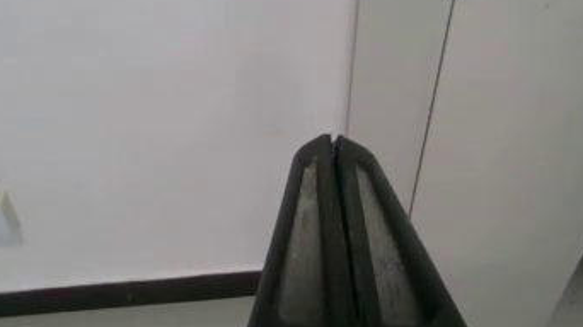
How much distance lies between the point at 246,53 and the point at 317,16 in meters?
0.091

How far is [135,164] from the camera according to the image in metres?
0.710

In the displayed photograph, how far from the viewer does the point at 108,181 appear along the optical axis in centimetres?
71.9

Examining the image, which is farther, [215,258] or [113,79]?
[215,258]

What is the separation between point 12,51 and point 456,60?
46.6cm

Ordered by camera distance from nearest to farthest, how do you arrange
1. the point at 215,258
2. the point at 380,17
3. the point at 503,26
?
the point at 503,26, the point at 380,17, the point at 215,258

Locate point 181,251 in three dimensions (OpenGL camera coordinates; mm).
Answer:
(-161, -128, -814)

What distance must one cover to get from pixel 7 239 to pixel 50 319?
16.8 cm

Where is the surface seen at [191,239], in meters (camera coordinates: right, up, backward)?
(-0.144, -0.109, -0.802)

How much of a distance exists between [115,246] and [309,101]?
349mm

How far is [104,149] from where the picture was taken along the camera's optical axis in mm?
690

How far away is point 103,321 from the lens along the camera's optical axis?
0.849 m

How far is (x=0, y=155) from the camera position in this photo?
67.5 cm

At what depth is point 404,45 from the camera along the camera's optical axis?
463 millimetres

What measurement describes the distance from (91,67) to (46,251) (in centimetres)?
30.2

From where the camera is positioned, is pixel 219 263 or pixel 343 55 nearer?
pixel 343 55

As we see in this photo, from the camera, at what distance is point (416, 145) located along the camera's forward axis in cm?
45.9

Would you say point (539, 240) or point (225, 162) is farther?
point (225, 162)

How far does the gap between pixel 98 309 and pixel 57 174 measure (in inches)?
10.45

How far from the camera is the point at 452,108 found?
427 mm

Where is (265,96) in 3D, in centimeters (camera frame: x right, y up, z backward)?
(-3.2, 8.1, -67.6)

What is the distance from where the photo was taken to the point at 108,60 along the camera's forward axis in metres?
0.623

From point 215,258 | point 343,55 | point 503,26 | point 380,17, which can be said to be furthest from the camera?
point 215,258
